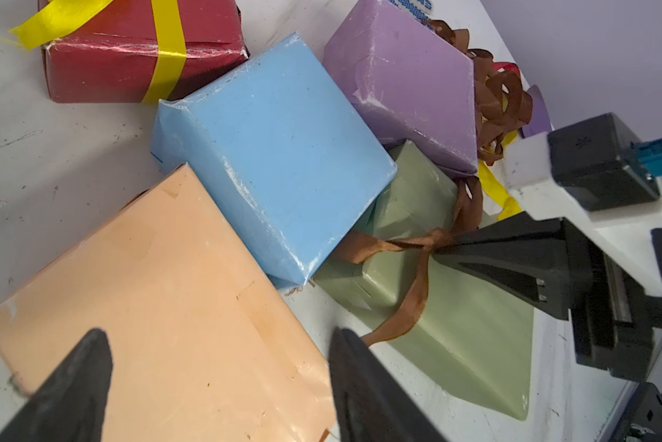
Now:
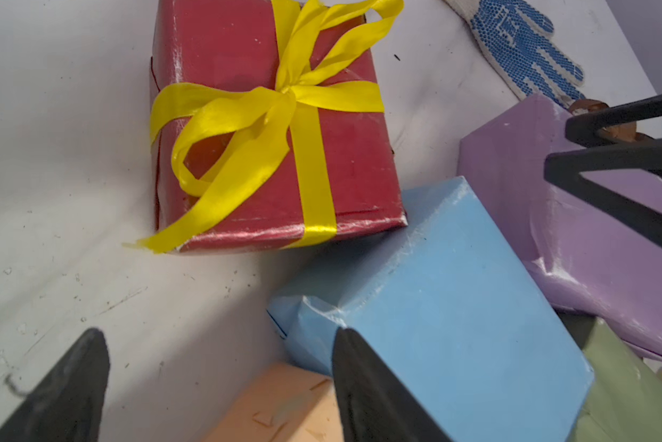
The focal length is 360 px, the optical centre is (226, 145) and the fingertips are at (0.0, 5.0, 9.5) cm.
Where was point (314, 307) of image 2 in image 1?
[165, 102]
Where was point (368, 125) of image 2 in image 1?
out of view
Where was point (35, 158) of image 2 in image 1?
out of view
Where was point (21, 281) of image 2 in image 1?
out of view
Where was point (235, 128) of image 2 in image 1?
out of view
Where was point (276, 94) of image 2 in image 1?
out of view
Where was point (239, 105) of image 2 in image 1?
out of view
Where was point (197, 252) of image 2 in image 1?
[79, 89]
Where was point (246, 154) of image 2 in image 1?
out of view
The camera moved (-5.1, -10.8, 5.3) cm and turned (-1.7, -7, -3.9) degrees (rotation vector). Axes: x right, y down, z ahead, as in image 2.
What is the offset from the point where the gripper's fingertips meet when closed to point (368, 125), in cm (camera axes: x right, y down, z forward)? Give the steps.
Same point in image 1: out of view, so can't triangulate
Depth ≈ 21.2 cm
Right of the camera = (x − centre x) × depth / focal length = (368 − 226) × 21.2 / 360 = 8.4 cm
Down from the camera = (y − centre y) × depth / focal length = (125 − 145) × 21.2 / 360 = -1.2 cm
Offset = (right, down, depth) − fingertips = (8.4, -1.2, 21.2) − (0.0, 5.0, 9.5) = (8.4, -6.2, 11.7) cm
Between the fingers? no
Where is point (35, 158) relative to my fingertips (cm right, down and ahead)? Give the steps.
Same point in image 1: out of view, so can't triangulate
Depth ≈ 22.2 cm
Right of the camera = (x − centre x) × depth / focal length = (35 − 226) × 22.2 / 360 = -11.8 cm
Down from the camera = (y − centre y) × depth / focal length = (158 − 145) × 22.2 / 360 = 0.8 cm
Offset = (right, down, depth) − fingertips = (-11.8, 0.8, 22.2) − (0.0, 5.0, 9.5) = (-11.8, -4.2, 12.7) cm
Between the fingers? no
